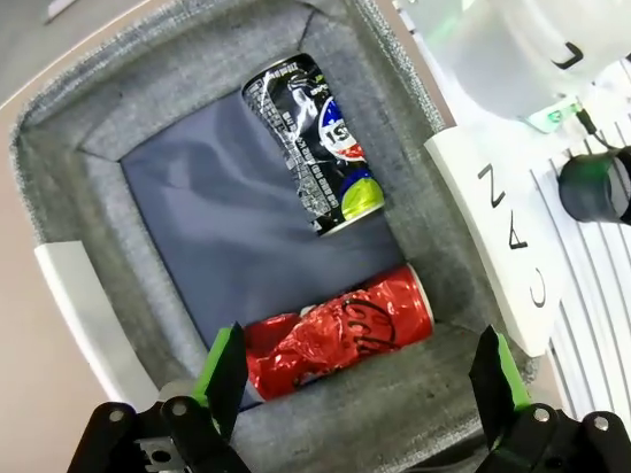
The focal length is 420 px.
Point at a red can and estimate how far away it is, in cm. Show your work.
Position in the image: (340, 331)
Edge pixels: (324, 303), (348, 367)
Size in pixels = √((348 - 324)² + (367 - 303)²) = 68 px
True size ≈ 4.3 cm
Depth = focal length × true size / size in pixels = 420 × 4.3 / 68 = 26.6 cm
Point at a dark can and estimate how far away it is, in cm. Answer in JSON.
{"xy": [318, 142], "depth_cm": 24.2}
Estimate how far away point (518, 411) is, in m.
0.09
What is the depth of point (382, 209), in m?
0.28
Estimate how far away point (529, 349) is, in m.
0.20
